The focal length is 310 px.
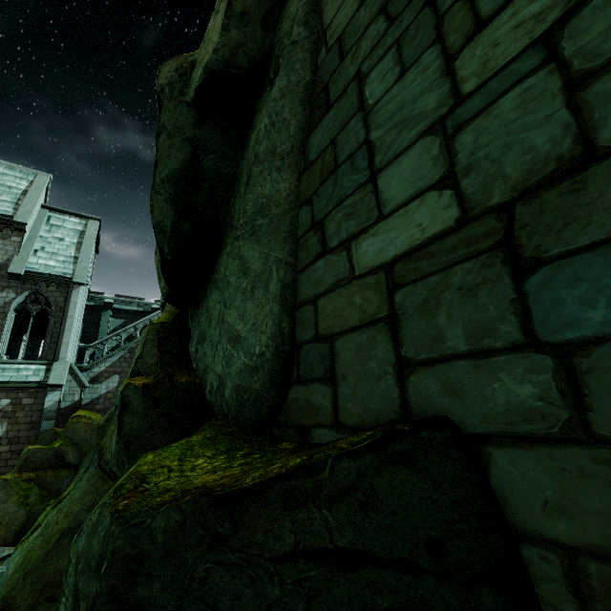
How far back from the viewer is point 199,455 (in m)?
3.06

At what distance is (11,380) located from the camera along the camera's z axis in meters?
16.4

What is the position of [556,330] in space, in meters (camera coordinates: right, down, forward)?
(1.25, 0.13, 1.52)

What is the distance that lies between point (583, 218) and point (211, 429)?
4031 mm

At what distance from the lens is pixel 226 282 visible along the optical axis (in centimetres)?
475

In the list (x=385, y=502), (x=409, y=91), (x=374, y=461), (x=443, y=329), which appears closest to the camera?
(x=385, y=502)

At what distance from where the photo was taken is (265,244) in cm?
419

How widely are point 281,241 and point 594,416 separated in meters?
3.35

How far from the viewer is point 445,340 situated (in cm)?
200

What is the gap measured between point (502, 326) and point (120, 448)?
6.92 metres

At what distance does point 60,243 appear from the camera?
21.0m

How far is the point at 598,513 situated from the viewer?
51.7 inches

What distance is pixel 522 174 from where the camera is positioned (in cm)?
175

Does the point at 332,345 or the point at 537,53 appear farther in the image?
the point at 332,345

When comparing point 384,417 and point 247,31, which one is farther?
point 247,31

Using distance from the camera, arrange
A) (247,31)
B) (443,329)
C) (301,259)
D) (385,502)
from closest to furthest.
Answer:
1. (385,502)
2. (443,329)
3. (301,259)
4. (247,31)

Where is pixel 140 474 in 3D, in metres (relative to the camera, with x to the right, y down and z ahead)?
(-1.40, 1.44, 2.60)

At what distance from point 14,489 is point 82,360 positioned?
1135 centimetres

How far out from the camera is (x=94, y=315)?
75.2 feet

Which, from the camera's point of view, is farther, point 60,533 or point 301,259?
point 60,533

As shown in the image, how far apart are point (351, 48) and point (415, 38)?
42.6 inches

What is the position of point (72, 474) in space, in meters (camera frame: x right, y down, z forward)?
(-10.94, 7.89, 14.31)

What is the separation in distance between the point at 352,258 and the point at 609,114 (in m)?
1.81
